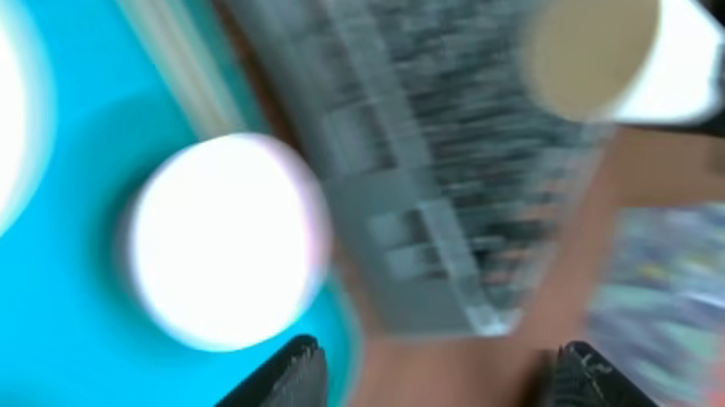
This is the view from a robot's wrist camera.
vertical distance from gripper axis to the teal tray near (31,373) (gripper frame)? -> 14.5 centimetres down.
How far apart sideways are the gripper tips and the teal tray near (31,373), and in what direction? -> 20.0 centimetres left.
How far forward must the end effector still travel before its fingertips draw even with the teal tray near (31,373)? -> Roughly 13.4 centimetres.
